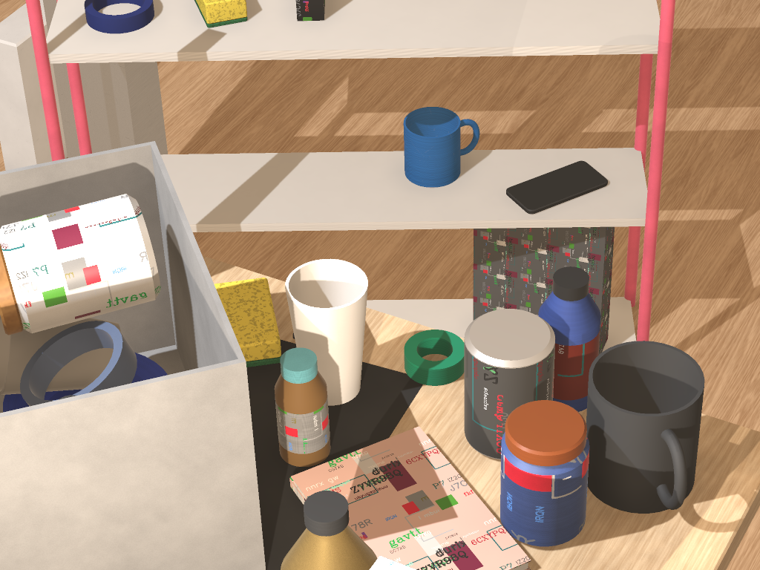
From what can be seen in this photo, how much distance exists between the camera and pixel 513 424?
4.770 feet

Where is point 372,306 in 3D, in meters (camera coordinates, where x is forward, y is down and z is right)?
(3.166, 0.037, -0.012)

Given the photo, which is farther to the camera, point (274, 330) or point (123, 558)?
point (274, 330)

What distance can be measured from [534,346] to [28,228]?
41.4 centimetres

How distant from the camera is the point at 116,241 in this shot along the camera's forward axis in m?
1.48

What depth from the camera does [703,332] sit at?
3.11 metres

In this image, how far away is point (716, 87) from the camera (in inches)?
145.57

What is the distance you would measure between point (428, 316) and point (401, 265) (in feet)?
0.55

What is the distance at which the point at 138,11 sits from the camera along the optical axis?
2.71 meters

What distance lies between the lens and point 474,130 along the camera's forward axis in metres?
2.92

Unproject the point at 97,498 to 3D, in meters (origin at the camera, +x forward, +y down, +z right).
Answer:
(1.376, 0.156, -0.206)

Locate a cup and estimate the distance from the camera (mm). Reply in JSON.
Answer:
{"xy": [331, 321], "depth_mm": 1563}

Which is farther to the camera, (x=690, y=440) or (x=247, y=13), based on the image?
(x=247, y=13)

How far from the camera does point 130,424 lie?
4.409 ft

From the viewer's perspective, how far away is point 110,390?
132.2 centimetres

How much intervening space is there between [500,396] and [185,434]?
287mm

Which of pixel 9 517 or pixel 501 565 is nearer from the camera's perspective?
pixel 9 517

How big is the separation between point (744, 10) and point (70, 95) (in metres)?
1.55
